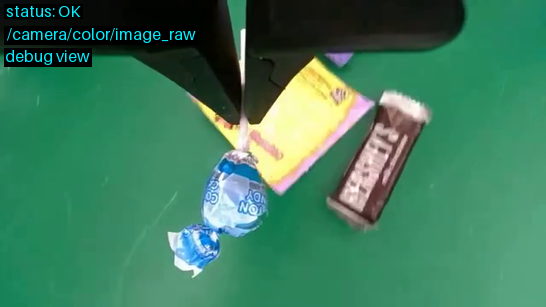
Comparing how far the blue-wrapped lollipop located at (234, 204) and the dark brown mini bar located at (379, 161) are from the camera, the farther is the dark brown mini bar.
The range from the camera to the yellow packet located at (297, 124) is 15.8cm.
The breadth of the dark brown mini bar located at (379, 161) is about 2.7cm.
